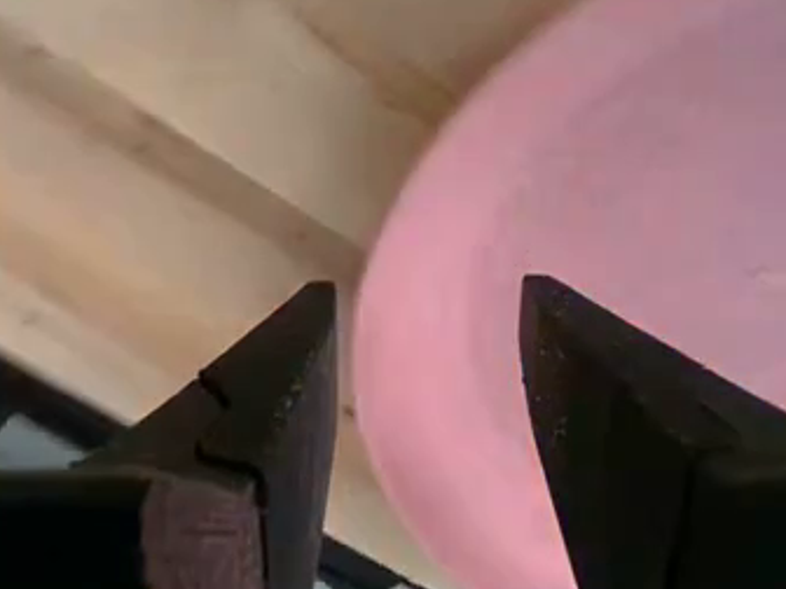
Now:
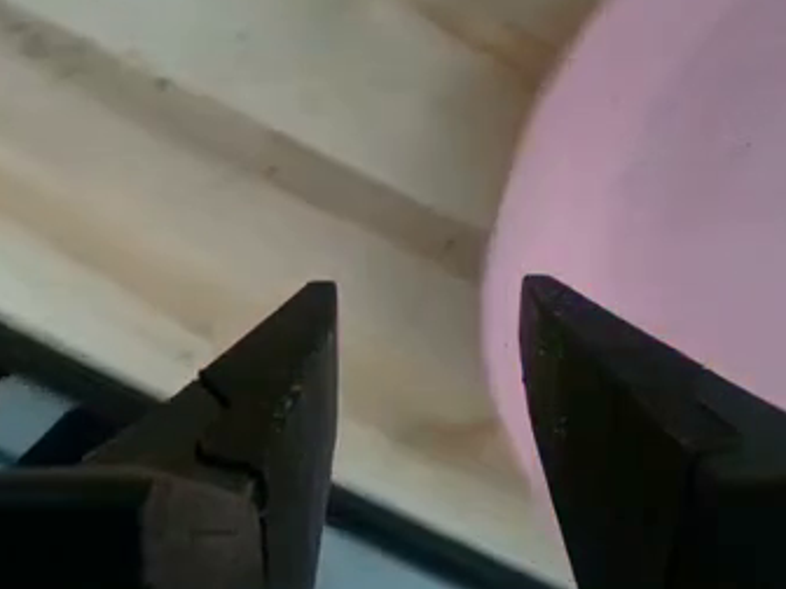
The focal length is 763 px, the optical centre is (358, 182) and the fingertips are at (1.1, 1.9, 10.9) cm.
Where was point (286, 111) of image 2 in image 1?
[160, 95]
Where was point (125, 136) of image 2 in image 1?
out of view
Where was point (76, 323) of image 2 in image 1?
out of view
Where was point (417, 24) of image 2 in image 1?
[302, 35]
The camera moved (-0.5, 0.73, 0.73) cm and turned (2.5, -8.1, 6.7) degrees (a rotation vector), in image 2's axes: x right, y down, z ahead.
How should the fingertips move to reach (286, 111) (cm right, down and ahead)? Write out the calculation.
Match in image 1: (160, 95)
Lens distortion: small
Corrected for the turn = (160, 95) rotated by (-2.5, 8.1, -6.7) degrees = (265, 147)
Disparity in y = 147 − 111 = 36 px
Pixels from centre = 147 − 182 = -35 px
Depth = (focal length × move down − pixels from centre × move ahead) / disparity = (763 × 0.73 − (-35) × 0.73) / 36 = (556.99 − (-25.55)) / 36 = 582.54 / 36 = 16.2 cm
Right of the camera = (x − centre x) × depth / focal length = (286 − 358) × 16.2 / 763 = -1.5 cm
Down from the camera = (y − centre y) × depth / focal length = (111 − 182) × 16.2 / 763 = -1.5 cm
Offset = (right, down, depth) − fingertips = (-1.5, -1.5, 16.2) − (1.1, 1.9, 10.9) = (-2.6, -3.4, 5.3) cm
Would the fingertips close on that exact spot? no
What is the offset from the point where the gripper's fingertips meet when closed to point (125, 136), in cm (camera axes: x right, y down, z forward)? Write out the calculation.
Match in image 1: out of view, so can't triangulate
Estimated depth ≈ 17.3 cm
Right of the camera = (x − centre x) × depth / focal length = (125 − 358) × 17.3 / 763 = -5.3 cm
Down from the camera = (y − centre y) × depth / focal length = (136 − 182) × 17.3 / 763 = -1.0 cm
Offset = (right, down, depth) − fingertips = (-5.3, -1.0, 17.3) − (1.1, 1.9, 10.9) = (-6.4, -2.9, 6.4) cm
Would the fingertips close on that exact spot? no
